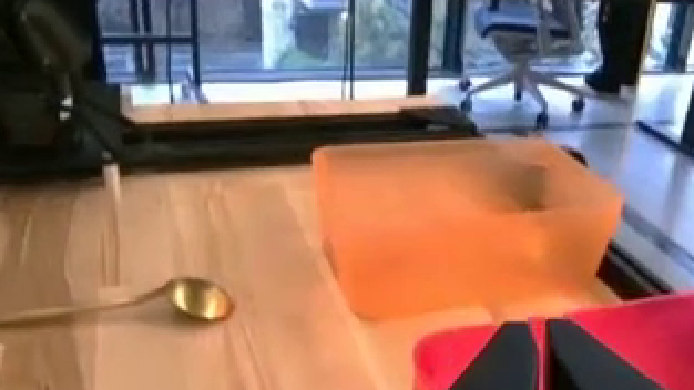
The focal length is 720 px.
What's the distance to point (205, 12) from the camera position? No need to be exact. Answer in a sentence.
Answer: The camera sees point (205, 12) at a depth of 3.50 meters.
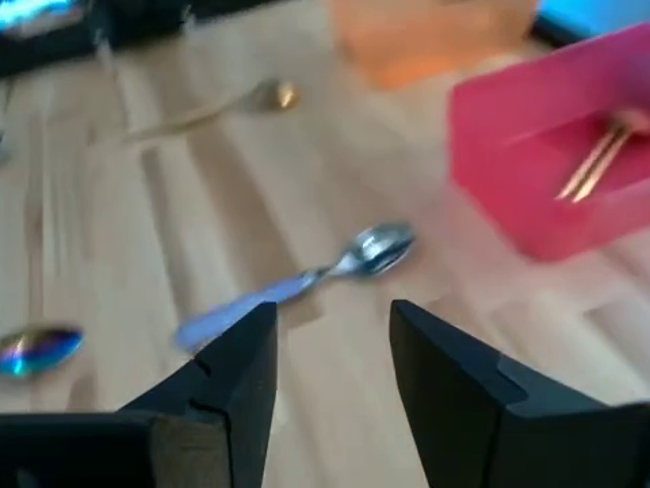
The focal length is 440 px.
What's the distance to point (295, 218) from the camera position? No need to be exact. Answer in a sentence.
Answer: The camera sees point (295, 218) at a depth of 0.33 meters.
